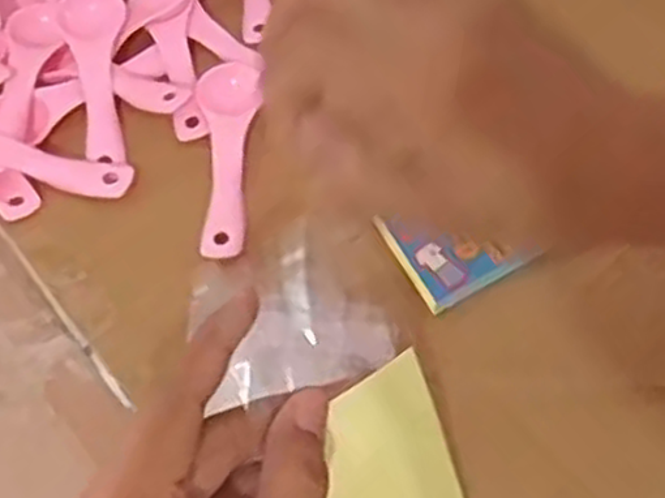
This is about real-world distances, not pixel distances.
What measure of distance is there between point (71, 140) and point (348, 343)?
194 mm

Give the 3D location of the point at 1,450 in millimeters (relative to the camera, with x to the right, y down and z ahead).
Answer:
(-136, 82, 391)

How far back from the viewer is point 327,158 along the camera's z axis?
27.7cm

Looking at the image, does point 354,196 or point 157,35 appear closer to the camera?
point 354,196

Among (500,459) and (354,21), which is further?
(500,459)

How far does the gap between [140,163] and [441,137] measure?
236 millimetres

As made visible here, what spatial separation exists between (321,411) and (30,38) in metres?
0.310

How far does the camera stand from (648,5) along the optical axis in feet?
1.604

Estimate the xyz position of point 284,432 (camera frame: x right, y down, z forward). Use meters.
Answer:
(-0.014, 0.057, 0.283)

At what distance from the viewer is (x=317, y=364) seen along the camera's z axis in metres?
0.394

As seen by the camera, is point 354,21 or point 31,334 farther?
point 31,334

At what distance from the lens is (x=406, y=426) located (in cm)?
31.9

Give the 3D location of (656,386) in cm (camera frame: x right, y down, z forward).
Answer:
(14.3, 6.1, 37.9)

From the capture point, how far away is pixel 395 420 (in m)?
0.316

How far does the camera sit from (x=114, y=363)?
1.330 feet

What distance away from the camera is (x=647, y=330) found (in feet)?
1.272

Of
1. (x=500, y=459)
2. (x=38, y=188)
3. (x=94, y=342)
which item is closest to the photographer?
(x=500, y=459)

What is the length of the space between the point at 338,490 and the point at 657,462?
0.494 feet

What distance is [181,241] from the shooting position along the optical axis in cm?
42.9

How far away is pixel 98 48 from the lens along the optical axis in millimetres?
478

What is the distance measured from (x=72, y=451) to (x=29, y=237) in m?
0.114

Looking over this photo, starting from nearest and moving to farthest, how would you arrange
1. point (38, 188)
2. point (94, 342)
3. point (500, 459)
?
point (500, 459) < point (94, 342) < point (38, 188)

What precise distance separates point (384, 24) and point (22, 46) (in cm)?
29.5
